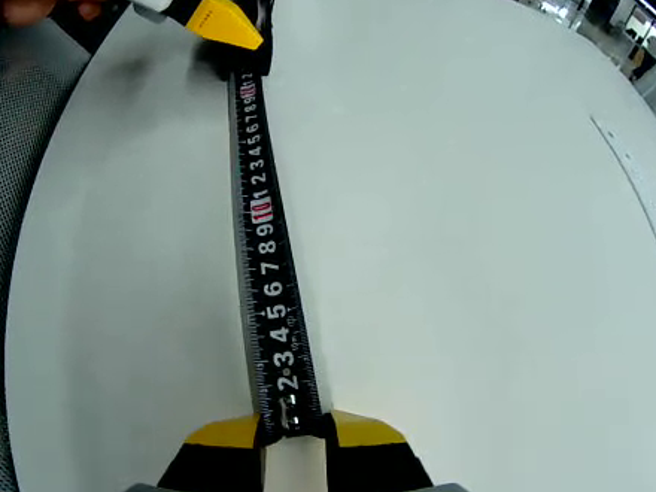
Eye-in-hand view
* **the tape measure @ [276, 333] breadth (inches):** 0.9
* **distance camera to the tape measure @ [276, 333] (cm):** 12.6
